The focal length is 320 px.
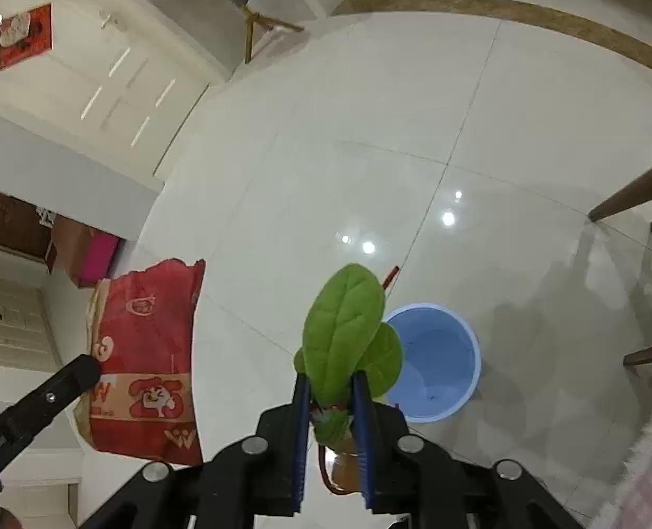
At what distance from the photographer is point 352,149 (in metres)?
1.178

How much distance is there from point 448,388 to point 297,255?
67.0 cm

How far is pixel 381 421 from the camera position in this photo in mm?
86

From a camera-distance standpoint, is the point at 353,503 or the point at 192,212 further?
the point at 192,212

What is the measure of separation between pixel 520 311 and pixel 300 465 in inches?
34.50

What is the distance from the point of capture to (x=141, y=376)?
6.00 inches

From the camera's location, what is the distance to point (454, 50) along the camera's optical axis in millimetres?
1114

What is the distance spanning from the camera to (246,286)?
1210 mm

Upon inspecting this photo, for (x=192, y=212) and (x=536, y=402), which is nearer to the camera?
(x=536, y=402)

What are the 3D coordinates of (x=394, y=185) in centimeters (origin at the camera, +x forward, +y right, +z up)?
(105.0, 22.7, 26.9)

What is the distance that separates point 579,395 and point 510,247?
0.464 meters

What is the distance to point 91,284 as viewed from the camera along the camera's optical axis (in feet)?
5.566

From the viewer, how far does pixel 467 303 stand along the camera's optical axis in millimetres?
836

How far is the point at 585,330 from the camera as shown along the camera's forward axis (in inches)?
25.82

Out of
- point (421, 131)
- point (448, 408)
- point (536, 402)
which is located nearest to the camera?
point (448, 408)

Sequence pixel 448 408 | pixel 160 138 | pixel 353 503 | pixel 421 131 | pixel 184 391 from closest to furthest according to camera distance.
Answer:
pixel 184 391
pixel 448 408
pixel 353 503
pixel 421 131
pixel 160 138

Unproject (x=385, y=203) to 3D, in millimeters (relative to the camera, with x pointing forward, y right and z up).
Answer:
(1044, 194, 204)

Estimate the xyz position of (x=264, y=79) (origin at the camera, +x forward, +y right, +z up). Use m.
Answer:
(1.636, -0.351, 1.085)

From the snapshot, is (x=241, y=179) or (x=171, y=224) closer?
(x=241, y=179)

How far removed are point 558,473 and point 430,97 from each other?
4.382 ft

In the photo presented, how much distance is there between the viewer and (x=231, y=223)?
4.438 ft

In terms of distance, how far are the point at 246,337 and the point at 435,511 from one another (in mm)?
1161

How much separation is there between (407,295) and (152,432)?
0.846 meters
